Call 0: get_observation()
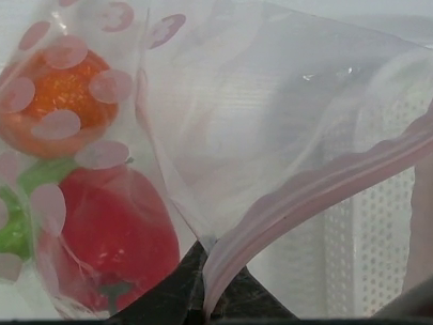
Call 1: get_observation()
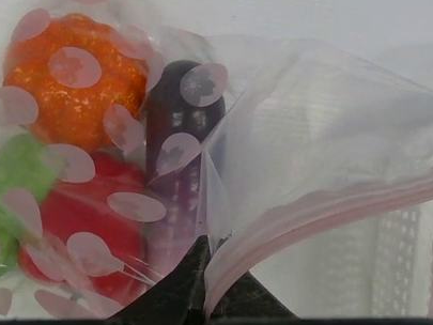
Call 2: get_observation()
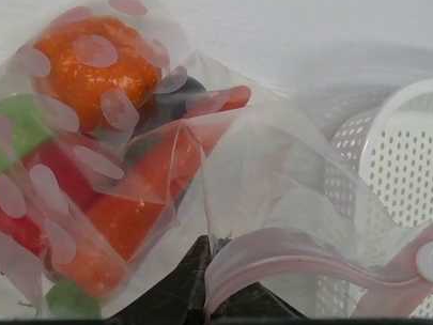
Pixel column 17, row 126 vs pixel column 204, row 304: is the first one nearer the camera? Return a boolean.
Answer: False
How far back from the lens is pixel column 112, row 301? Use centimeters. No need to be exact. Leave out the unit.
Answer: 23
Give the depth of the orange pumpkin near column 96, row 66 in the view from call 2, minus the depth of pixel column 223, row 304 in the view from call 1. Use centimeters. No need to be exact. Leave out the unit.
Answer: 17
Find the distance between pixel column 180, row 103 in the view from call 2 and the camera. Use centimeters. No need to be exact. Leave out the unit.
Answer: 26
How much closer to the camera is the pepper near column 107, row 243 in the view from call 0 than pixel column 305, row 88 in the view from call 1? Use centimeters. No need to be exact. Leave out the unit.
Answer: 10
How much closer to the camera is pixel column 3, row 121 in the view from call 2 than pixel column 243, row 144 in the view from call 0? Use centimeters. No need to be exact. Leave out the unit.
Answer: 12
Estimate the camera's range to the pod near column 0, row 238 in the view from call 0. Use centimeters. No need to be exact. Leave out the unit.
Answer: 28
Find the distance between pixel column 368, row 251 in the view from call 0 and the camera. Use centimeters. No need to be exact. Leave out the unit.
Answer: 43
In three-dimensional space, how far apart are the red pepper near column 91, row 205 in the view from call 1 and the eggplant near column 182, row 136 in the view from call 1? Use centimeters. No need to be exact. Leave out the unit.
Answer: 7
